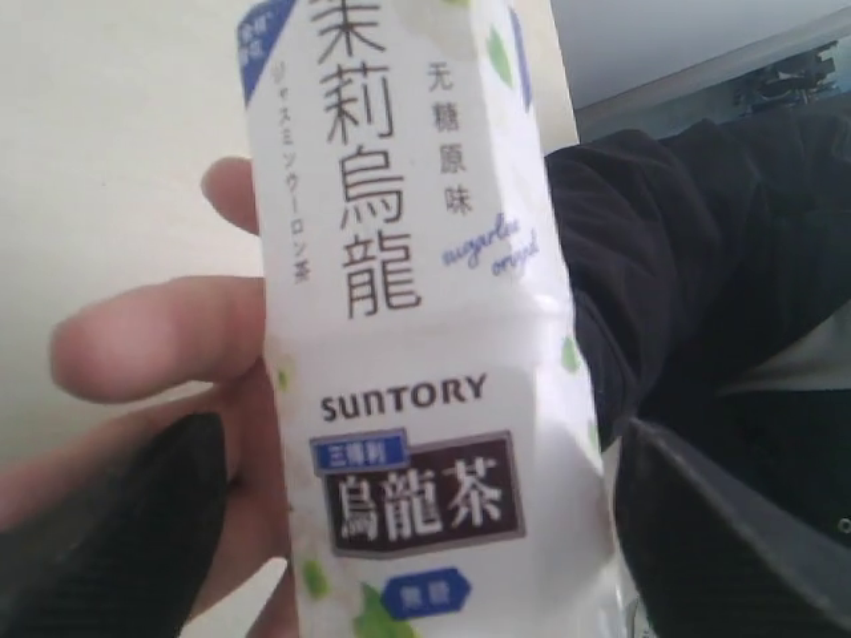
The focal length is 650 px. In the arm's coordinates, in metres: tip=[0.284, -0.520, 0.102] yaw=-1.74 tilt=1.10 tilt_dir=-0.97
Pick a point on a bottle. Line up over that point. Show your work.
Bottle: pixel (426, 344)
Where the gripper would land: (431, 463)
Gap right in the picture ≈ -0.029 m
Gap up in the picture ≈ 0.014 m
Picture right, in the arm's axes = (cos(yaw), sin(yaw)) = (cos(-1.74), sin(-1.74)) = (-0.168, -0.986)
Picture up, in the arm's axes = (-sin(yaw), cos(yaw)) = (0.986, -0.168)
Move = gap right × picture right + gap up × picture up = -0.029 × (-0.168, -0.986) + 0.014 × (0.986, -0.168) = (0.019, 0.026) m
New position = tip + move = (0.284, -0.520) + (0.019, 0.026) = (0.303, -0.494) m
Distance to move = √(0.019² + 0.026²) = 0.032 m
Lined up before moving (within 0.02 m)? 0.032 ≥ 0.02, so no
